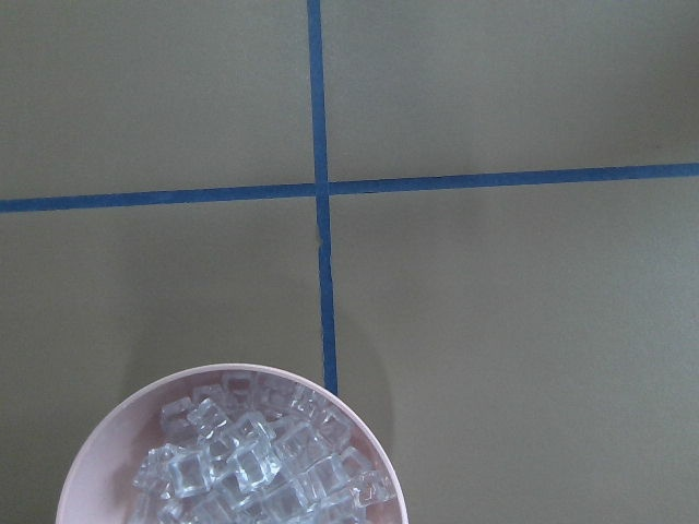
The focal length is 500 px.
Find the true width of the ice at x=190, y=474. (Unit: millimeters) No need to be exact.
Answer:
25 mm
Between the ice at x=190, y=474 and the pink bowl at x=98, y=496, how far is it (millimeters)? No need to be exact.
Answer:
59 mm
